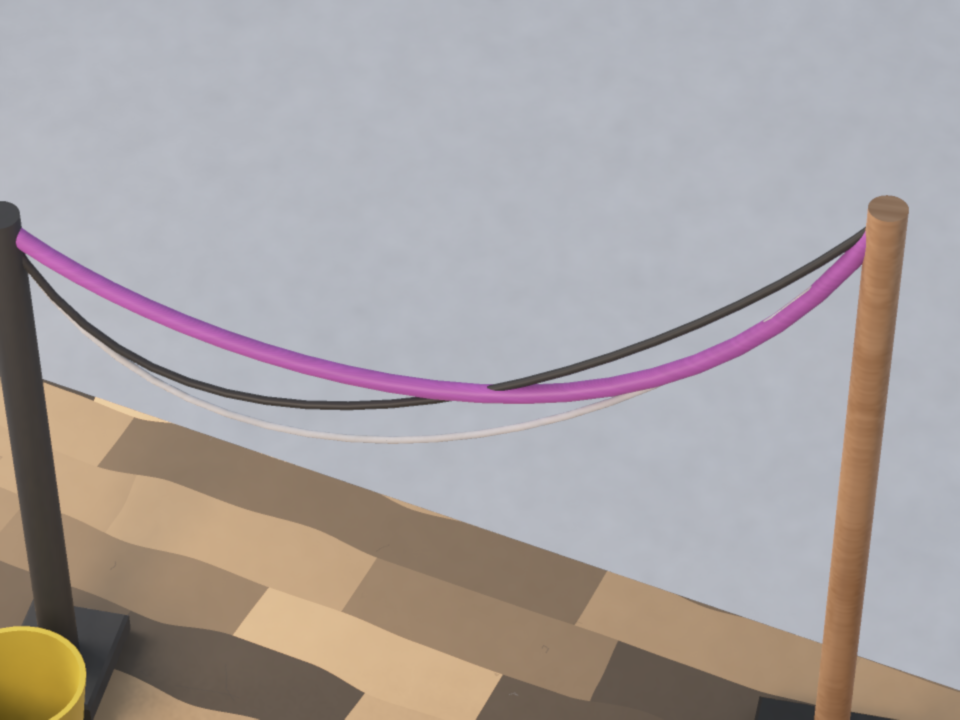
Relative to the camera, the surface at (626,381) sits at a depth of 1.51 metres.
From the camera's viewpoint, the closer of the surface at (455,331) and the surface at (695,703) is the surface at (695,703).
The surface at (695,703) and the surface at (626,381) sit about 0.30 metres from each other.
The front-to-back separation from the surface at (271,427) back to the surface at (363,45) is 1.81 metres.
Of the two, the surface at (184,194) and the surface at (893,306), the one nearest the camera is the surface at (893,306).
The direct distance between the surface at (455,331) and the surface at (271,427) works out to 1.49 metres.
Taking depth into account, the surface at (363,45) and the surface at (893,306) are 2.01 metres apart.
